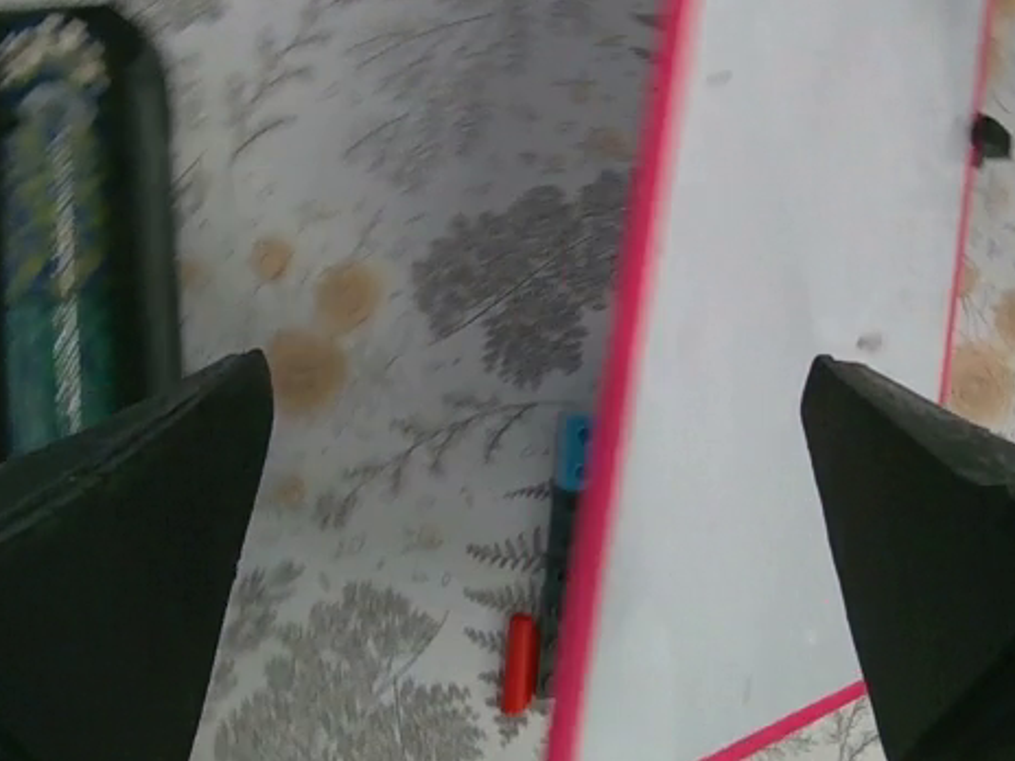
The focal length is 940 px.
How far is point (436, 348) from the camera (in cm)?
43.9
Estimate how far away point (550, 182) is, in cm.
45.3
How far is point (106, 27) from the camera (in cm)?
38.6
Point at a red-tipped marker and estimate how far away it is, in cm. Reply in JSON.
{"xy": [519, 646], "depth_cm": 42.2}
